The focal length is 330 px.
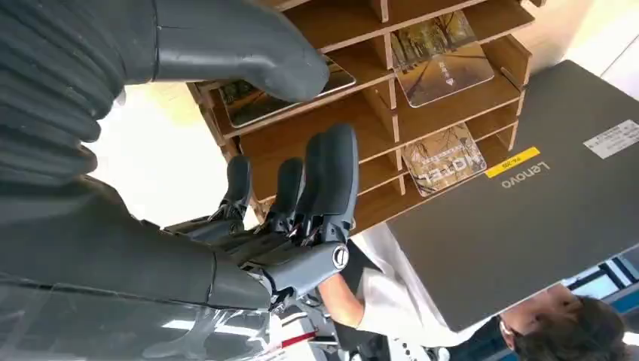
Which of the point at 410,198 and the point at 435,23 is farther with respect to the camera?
the point at 410,198

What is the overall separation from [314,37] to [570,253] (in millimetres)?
351

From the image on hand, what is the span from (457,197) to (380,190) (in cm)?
18.1

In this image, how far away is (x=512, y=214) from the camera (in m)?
0.377

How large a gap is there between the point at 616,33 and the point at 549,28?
0.214m

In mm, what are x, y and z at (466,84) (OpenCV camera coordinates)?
(83, -56, 185)

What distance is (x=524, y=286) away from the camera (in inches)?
13.22

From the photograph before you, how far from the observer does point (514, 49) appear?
218 mm

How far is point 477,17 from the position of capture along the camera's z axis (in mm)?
200

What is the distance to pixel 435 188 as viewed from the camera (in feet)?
0.768

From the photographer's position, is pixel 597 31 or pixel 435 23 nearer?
pixel 435 23

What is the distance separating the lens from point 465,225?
38.6 centimetres

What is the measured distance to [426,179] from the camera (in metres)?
0.233

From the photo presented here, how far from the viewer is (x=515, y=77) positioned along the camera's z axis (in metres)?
0.227

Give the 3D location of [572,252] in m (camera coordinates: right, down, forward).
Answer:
(0.265, 0.073, 0.339)

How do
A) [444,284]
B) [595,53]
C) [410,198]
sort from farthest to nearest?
1. [595,53]
2. [444,284]
3. [410,198]

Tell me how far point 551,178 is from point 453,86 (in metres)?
0.289

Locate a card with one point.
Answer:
(249, 107)
